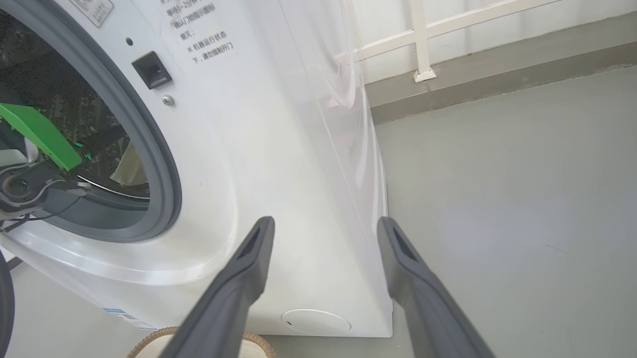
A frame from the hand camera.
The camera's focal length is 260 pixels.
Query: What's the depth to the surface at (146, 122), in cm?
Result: 20.2 cm
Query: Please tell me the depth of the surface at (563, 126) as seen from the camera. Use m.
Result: 0.555 m
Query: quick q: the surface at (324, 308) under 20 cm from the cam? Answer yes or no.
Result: no
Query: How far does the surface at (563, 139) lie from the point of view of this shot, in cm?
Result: 53.1 cm
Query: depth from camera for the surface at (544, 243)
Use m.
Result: 0.394 m
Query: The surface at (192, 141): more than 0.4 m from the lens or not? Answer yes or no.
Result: no
